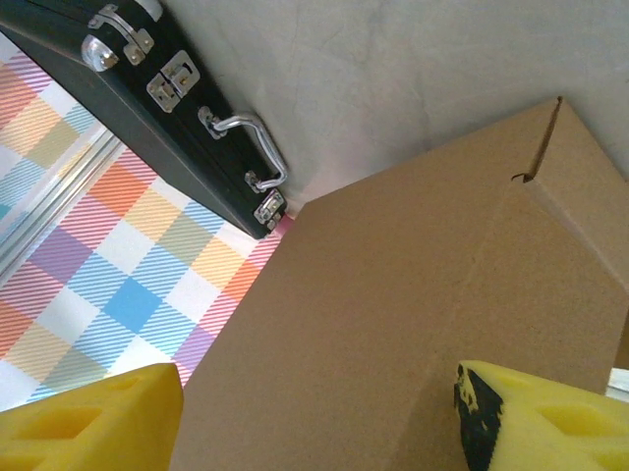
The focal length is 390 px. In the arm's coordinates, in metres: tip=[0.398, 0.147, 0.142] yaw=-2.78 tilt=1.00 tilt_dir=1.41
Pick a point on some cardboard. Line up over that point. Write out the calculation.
Cardboard: pixel (479, 250)
Where the gripper would land: (561, 32)
Offset right in the picture ~ 0.018 m, after correcting for the viewing angle (in raw pixels, the point is left of the landing spot)
Offset up in the picture ~ -0.014 m
Picture right, in the arm's axes = (cos(yaw), sin(yaw)) = (cos(-2.78), sin(-2.78)) = (-0.935, -0.354)
Picture up, in the arm's axes = (-sin(yaw), cos(yaw)) = (0.354, -0.935)
Move = offset right * picture right + offset up * picture up = 0.018 * (-0.935, -0.354) + (-0.014) * (0.354, -0.935) = (-0.022, 0.007) m
Target = tip + move = (0.398, 0.147) + (-0.022, 0.007) = (0.376, 0.154) m
Length of the move = sqrt((-0.022)**2 + 0.007**2) = 0.023 m
Lined up already (within 0.02 m)? 0.023 >= 0.02, so no
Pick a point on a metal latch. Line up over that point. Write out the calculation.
Metal latch: pixel (178, 76)
Where the gripper would land: (561, 32)
Offset right in the picture ~ -0.200 m
Offset up in the picture ~ -0.133 m
Picture right, in the arm's axes = (cos(yaw), sin(yaw)) = (cos(-2.78), sin(-2.78)) = (-0.935, -0.354)
Picture up, in the arm's axes = (-sin(yaw), cos(yaw)) = (0.354, -0.935)
Move = offset right * picture right + offset up * picture up = -0.200 * (-0.935, -0.354) + (-0.133) * (0.354, -0.935) = (0.140, 0.195) m
Target = tip + move = (0.398, 0.147) + (0.140, 0.195) = (0.538, 0.342) m
Length of the move = sqrt(0.140**2 + 0.195**2) = 0.240 m
Lined up already (within 0.02 m)? 0.240 >= 0.02, so no
